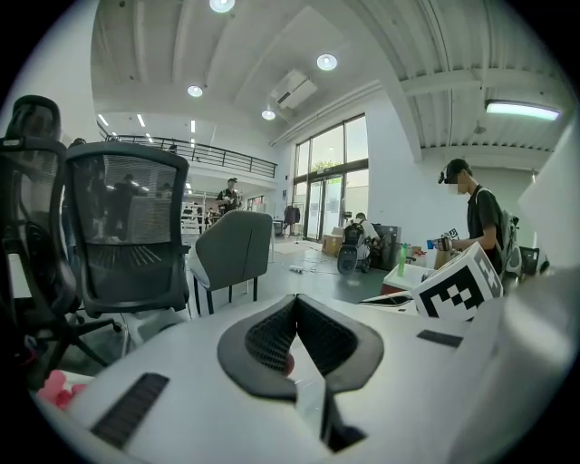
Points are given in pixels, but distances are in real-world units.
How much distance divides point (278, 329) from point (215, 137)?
5.67m

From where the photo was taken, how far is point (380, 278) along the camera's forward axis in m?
1.81

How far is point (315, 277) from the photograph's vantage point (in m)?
1.81

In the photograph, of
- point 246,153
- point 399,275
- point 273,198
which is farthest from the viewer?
point 273,198

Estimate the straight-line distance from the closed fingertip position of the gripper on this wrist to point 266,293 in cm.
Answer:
139.3

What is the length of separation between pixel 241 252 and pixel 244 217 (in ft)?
0.58

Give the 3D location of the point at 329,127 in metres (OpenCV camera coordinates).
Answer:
(1.340, -3.560, 4.066)

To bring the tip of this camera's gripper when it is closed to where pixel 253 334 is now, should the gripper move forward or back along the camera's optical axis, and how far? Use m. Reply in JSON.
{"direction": "back", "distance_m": 0.051}

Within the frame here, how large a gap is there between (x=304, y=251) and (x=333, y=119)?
425.9 centimetres

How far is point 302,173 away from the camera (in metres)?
5.17

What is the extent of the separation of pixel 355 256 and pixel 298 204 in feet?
12.16

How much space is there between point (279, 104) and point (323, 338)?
5.16 m

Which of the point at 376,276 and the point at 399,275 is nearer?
the point at 399,275

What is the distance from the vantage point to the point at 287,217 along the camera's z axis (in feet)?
16.23

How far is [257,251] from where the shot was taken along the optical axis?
732 mm

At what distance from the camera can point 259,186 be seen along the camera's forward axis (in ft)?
17.75

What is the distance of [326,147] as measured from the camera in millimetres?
4296

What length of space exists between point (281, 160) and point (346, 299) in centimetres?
567.1

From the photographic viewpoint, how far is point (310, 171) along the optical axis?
190.63 inches

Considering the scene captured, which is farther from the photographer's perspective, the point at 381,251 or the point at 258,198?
the point at 258,198

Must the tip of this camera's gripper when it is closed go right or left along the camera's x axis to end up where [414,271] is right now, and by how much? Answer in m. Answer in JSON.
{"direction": "right", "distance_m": 0.966}

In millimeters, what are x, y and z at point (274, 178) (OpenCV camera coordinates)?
(-743, -2207, 5730)

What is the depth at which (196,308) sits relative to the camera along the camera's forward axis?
0.88 metres

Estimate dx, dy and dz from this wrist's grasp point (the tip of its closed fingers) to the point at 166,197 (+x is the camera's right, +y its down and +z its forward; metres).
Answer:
(-0.431, -0.160, 0.252)

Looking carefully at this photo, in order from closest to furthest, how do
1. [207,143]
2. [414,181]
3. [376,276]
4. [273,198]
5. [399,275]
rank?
[399,275], [376,276], [414,181], [207,143], [273,198]

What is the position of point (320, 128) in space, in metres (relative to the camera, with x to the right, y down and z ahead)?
(1.035, -3.573, 4.169)

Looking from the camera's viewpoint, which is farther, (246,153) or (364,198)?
(246,153)
